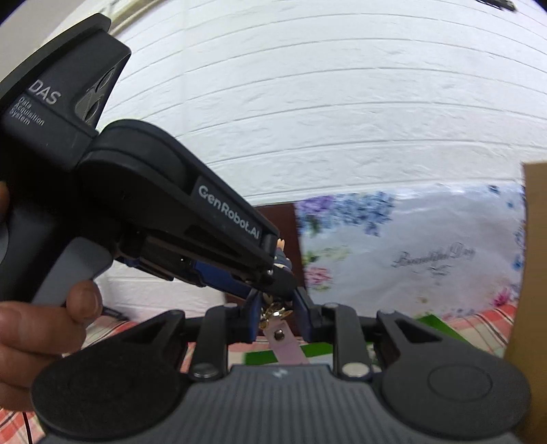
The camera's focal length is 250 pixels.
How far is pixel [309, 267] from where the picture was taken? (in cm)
It's 43.6 cm away.
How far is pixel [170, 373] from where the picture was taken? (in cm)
It's 5.2 cm away.
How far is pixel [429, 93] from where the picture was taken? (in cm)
It's 37.0 cm away.
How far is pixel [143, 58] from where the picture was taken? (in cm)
It's 46.4 cm away.
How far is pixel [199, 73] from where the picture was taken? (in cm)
It's 44.7 cm away.
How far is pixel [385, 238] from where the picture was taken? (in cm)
It's 40.7 cm away.
